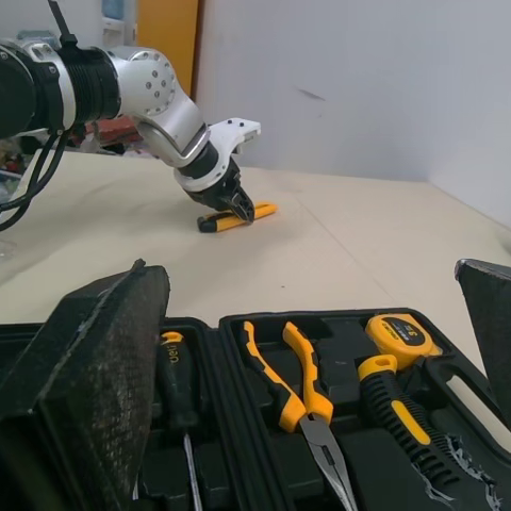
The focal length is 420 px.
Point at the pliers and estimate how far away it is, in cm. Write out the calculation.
Position in the image: (310, 414)
Edge pixels: (280, 426), (330, 401)
Size in the image = √((330 − 280)² + (426 − 401)²) = 56 px
True size ≈ 3.5 cm
Distance = focal length × true size ÷ size in the image = 420 × 3.5 ÷ 56 = 26.2 cm
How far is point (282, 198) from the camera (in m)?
0.67
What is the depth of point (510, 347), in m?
0.08
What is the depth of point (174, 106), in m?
0.40
